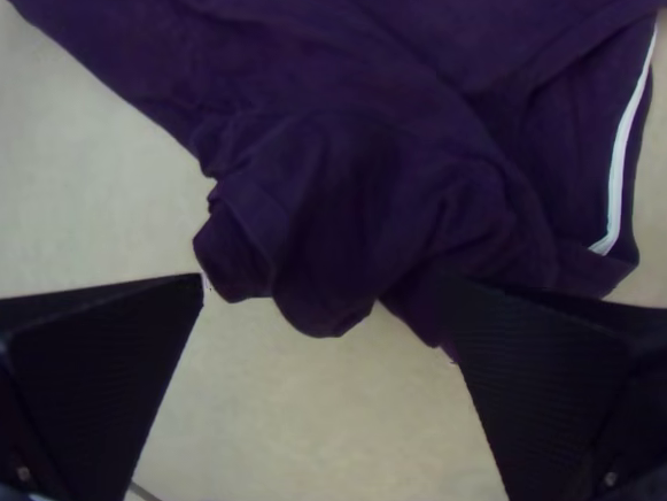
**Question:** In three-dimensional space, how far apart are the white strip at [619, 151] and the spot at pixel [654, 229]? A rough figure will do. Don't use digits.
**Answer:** Two inches

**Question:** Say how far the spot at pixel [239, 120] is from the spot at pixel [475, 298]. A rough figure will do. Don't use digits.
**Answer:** Five inches

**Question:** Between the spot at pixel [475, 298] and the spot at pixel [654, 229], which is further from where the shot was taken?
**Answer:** The spot at pixel [654, 229]

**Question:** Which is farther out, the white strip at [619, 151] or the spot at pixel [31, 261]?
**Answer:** The spot at pixel [31, 261]

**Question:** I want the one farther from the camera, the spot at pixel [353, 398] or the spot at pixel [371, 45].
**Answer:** The spot at pixel [353, 398]

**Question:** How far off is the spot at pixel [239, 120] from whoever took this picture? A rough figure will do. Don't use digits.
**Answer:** Seven inches

